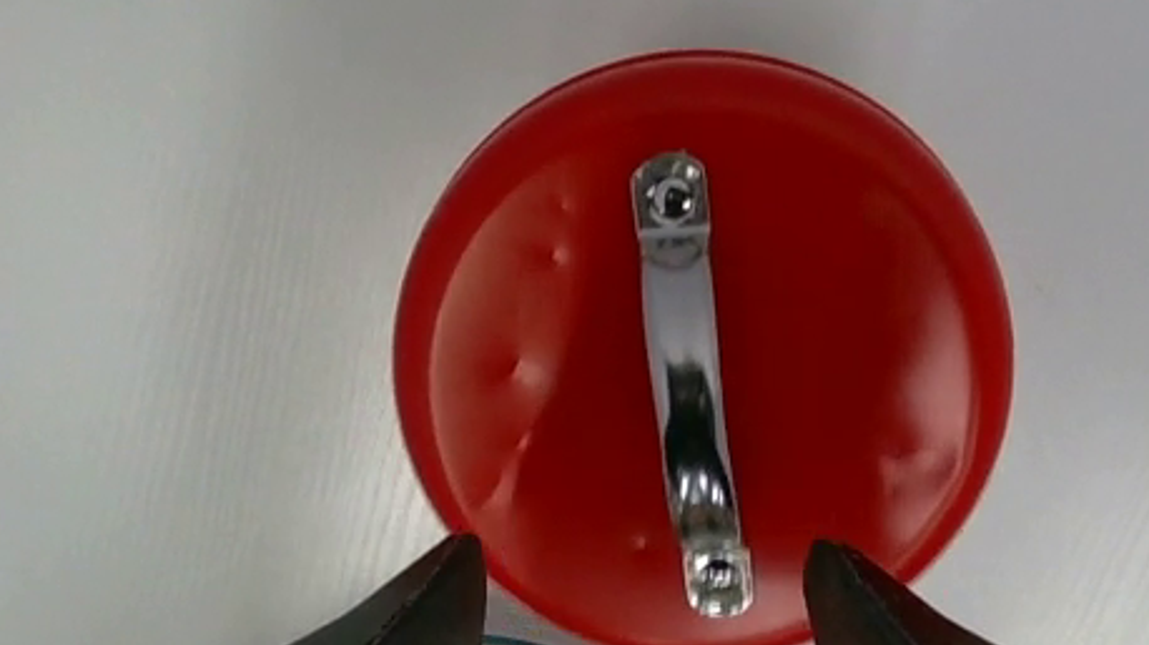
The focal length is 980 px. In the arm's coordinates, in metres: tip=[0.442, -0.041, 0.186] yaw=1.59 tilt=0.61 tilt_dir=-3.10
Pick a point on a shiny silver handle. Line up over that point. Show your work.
Shiny silver handle: at (671, 184)
Spot straight below the gripper: (657, 515)
Error right in the image ≈ 0.002 m
Error up in the image ≈ 0.057 m
Image right, in the arm's axes = (cos(yaw), sin(yaw)) = (cos(1.59), sin(1.59)) = (-0.019, 1.000)
Image up, in the arm's axes = (-sin(yaw), cos(yaw)) = (-1.000, -0.019)
Move = error right · image right + error up · image up = 0.002 · (-0.019, 1.000) + 0.057 · (-1.000, -0.019) = (-0.057, 0.001) m
New position = tip + move = (0.442, -0.041) + (-0.057, 0.001) = (0.385, -0.040) m
Length of the move = √((-0.057)² + 0.001²) = 0.057 m
Lined up before the move (within 0.02 m)? 0.057 ≥ 0.02, so no
